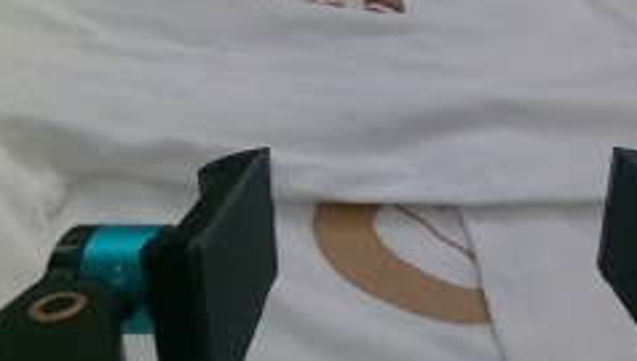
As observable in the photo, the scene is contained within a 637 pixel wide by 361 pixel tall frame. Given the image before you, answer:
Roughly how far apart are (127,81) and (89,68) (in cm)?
2.0

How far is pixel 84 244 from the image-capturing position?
0.283 feet

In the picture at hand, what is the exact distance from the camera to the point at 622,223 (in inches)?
3.90

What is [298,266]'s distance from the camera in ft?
0.623

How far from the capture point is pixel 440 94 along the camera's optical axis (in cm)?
26.9

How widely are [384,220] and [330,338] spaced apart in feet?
0.175

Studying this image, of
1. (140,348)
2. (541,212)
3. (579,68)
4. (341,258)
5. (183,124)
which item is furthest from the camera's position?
(579,68)

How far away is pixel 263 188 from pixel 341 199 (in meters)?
0.107

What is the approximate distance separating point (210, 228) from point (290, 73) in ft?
0.662

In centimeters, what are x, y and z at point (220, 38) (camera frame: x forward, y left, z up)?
(29.3, 4.7, 7.0)

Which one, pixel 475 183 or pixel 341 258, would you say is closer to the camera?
pixel 341 258

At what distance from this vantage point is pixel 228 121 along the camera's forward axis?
9.58 inches

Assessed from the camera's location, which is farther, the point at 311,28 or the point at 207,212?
the point at 311,28

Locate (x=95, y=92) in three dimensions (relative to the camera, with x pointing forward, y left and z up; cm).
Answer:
(25.4, 9.2, 3.7)

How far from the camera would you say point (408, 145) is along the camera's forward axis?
24.1 centimetres

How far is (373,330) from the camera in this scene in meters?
0.173

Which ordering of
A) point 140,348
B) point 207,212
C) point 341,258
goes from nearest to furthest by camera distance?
1. point 207,212
2. point 140,348
3. point 341,258

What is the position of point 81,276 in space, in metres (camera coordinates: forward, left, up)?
(0.083, 0.032, -0.013)

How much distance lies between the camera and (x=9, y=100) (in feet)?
0.807

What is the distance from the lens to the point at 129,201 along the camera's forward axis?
20.7cm

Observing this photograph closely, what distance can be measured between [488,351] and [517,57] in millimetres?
185

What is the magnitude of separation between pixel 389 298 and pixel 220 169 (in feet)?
0.320

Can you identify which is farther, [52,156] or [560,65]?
[560,65]
